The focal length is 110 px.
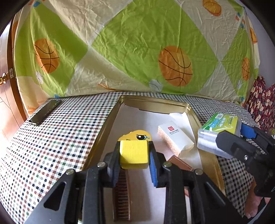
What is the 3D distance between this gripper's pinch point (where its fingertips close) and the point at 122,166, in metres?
0.041

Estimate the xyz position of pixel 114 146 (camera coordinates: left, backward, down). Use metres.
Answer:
(0.037, -0.195, 0.054)

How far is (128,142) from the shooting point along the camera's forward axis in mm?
103

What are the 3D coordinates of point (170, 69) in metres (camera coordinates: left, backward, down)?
(-0.134, -0.344, -0.176)

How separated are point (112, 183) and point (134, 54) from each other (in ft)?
1.169

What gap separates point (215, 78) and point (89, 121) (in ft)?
1.810

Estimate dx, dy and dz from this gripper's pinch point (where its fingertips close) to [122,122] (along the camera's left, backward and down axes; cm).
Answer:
(2.8, -11.7, -2.3)

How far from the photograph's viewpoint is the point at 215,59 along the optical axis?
30.9 centimetres

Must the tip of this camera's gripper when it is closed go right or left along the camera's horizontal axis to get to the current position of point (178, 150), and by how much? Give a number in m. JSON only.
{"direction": "right", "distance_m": 0.080}

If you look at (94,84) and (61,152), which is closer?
(61,152)

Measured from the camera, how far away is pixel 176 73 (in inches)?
13.92

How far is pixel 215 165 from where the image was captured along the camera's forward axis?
118 millimetres

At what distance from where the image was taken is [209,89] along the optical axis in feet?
1.312

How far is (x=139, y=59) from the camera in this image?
0.322 m

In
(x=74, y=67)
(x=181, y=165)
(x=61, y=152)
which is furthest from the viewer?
(x=74, y=67)

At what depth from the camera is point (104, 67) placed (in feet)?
1.118

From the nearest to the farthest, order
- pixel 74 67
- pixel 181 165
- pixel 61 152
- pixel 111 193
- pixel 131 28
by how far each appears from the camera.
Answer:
pixel 111 193 < pixel 181 165 < pixel 61 152 < pixel 131 28 < pixel 74 67

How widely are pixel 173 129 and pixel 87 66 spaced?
352 mm

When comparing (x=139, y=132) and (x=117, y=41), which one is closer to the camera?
(x=139, y=132)

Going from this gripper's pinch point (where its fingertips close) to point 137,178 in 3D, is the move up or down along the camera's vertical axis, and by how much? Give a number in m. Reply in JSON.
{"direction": "down", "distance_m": 0.060}

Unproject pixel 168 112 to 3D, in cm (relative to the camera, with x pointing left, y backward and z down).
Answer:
(-9.8, -29.4, -1.4)

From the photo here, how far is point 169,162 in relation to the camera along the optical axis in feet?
0.261

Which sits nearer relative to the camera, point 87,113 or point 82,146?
point 82,146

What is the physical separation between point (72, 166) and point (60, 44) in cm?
40.0

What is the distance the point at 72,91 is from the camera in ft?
1.175

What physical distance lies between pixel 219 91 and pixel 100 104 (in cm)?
57.1

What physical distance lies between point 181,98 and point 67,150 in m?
0.438
